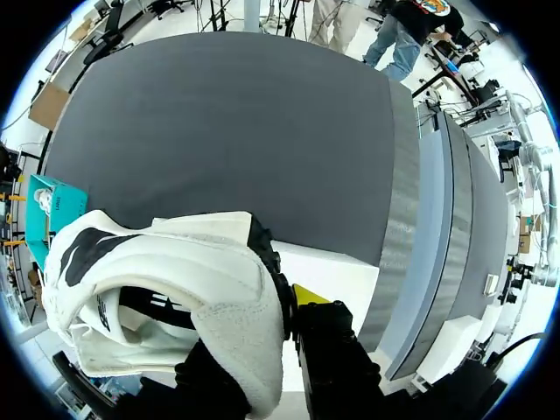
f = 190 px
Q: Give me the depth of point (342, 241). Roughly is fine.
A: roughly 0.41m
Q: Depth of point (340, 66) from the viewer? Roughly is fine.
A: roughly 0.44m
Q: Guess how far point (326, 105) is from the lens. Roughly is fine.
A: roughly 0.42m
Q: How much distance separates the camera from point (208, 185)? Roughly is fine.
A: roughly 0.38m
